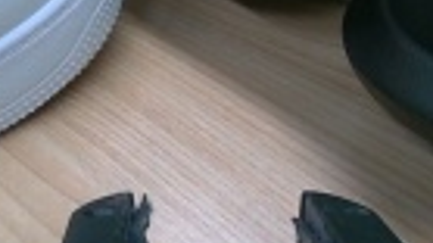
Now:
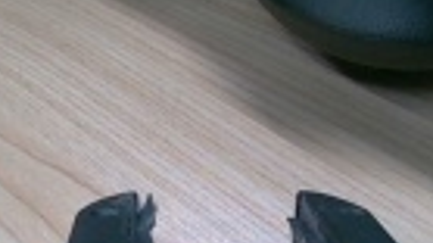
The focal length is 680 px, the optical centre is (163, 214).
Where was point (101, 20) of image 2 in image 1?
[188, 85]
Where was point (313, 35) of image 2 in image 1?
[425, 127]
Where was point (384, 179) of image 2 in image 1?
out of view
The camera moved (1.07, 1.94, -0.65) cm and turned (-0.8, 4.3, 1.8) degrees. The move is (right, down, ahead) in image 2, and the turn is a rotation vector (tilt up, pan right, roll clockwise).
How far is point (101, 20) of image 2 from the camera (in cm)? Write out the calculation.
In image 1: (188, 85)
Lens distortion: small
With the camera's turn undone = (188, 85) rotated by (0.8, -4.3, -1.8) degrees = (133, 75)
Disparity in y = 75 − 20 = 55 px
Pixels from centre = 75 − 214 = -139 px
Depth = (focal length × move down − pixels from centre × move ahead) / disparity = (680 × 1.94 − (-139) × (-0.65)) / 55 = (1319.2 − 90.35) / 55 = 1228.85 / 55 = 22.3 cm
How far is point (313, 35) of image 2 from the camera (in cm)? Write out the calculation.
In image 1: (425, 127)
Lens distortion: small
With the camera's turn undone = (425, 127) rotated by (0.8, -4.3, -1.8) degrees = (365, 112)
Disparity in y = 112 − 35 = 77 px
Pixels from centre = 112 − 214 = -102 px
Depth = (focal length × move down − pixels from centre × move ahead) / disparity = (680 × 1.94 − (-102) × (-0.65)) / 77 = (1319.2 − 66.3) / 77 = 1252.9 / 77 = 16.3 cm
